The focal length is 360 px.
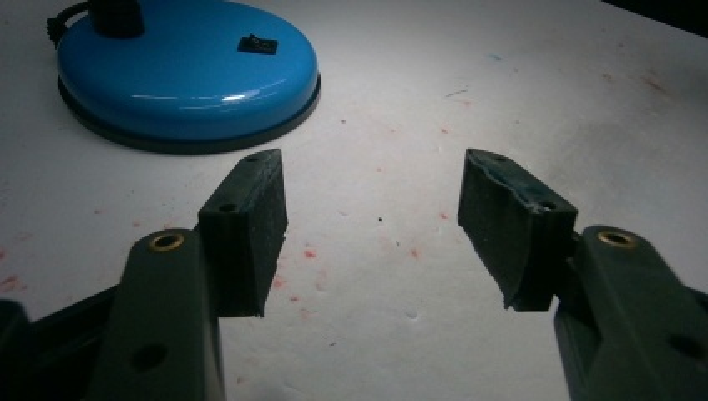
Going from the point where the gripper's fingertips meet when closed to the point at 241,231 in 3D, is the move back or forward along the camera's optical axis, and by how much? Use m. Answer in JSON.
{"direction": "back", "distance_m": 0.034}

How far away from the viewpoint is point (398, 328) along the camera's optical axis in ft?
0.445

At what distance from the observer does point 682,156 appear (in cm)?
25.1

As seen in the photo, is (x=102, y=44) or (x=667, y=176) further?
(x=667, y=176)

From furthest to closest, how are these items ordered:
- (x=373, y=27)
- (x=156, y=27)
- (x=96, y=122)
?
(x=373, y=27) → (x=156, y=27) → (x=96, y=122)

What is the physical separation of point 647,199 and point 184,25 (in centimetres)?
29.4

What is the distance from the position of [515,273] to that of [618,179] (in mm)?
190

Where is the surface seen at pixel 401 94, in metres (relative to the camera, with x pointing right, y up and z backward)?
(0.033, 0.073, -0.249)

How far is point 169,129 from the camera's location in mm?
171

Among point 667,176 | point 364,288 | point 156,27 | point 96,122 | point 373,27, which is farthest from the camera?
point 373,27

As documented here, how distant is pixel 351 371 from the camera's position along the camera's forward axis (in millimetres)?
123

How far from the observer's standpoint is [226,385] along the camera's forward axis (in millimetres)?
113

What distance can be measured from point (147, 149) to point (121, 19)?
0.075m

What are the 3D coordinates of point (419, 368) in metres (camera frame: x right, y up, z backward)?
(0.023, -0.059, -0.127)

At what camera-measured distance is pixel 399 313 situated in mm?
140

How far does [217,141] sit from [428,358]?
0.451 ft

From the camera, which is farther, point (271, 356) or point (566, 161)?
point (566, 161)

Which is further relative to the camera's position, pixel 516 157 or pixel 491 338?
pixel 516 157

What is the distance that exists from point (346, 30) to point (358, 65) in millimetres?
59

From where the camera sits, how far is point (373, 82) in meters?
0.255

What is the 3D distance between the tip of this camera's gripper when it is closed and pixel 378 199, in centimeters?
7.2

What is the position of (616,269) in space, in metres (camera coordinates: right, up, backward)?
(0.046, -0.012, -0.063)

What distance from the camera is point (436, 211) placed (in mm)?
180

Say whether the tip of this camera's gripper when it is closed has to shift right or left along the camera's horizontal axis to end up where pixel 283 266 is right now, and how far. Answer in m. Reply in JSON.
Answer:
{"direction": "left", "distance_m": 0.033}

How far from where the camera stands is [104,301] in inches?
2.53

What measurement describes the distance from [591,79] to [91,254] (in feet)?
1.243

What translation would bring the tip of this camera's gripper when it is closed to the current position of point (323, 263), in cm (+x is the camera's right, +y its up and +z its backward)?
(-1.8, -3.0, -4.3)
